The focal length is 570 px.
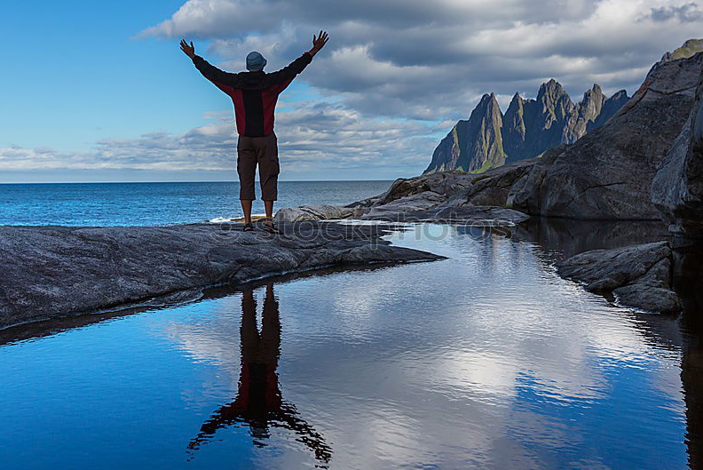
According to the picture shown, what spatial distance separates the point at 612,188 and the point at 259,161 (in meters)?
12.0

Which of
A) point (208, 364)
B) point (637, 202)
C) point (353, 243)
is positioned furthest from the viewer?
point (637, 202)

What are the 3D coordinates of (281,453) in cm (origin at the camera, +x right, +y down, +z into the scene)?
(-30, 94, 246)

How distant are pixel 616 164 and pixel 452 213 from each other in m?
5.17

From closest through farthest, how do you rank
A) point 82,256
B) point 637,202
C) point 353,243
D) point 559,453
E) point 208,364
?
point 559,453 → point 208,364 → point 82,256 → point 353,243 → point 637,202

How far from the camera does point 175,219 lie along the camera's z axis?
3572 cm

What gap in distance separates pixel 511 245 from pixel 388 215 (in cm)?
934

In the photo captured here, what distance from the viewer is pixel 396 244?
1071 centimetres

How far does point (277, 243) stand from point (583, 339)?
4.93 m

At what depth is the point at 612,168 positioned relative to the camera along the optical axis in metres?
16.7

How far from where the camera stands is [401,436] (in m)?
2.63

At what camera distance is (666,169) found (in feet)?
24.9

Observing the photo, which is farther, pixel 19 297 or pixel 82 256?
pixel 82 256

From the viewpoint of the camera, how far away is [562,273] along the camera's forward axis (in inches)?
292

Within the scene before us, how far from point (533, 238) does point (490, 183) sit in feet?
41.4

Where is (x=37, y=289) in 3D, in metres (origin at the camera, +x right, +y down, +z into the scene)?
(-2.81, 0.49, 5.14)

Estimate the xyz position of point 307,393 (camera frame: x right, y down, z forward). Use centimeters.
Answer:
(-24, 88, 318)

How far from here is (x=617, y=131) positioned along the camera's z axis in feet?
56.2

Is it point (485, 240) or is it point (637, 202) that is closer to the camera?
point (485, 240)

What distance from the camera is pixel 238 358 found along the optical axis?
3.85 metres

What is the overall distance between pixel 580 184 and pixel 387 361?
15409 mm

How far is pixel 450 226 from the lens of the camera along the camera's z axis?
1593 centimetres
